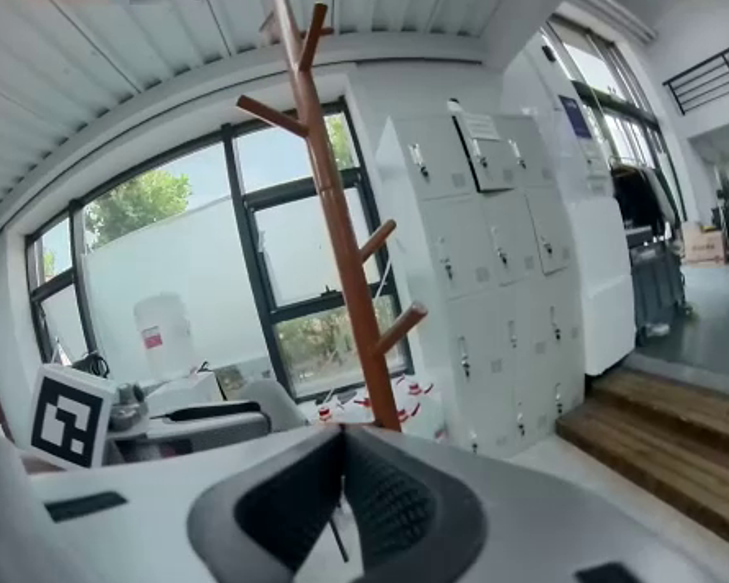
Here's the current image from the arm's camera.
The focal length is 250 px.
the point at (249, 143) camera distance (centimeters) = 165.0
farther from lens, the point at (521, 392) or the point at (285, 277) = point at (285, 277)
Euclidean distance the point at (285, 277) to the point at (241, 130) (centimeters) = 122.3
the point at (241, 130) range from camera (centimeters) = 160.1
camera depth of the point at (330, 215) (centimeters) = 27.9
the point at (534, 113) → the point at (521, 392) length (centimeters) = 160.1
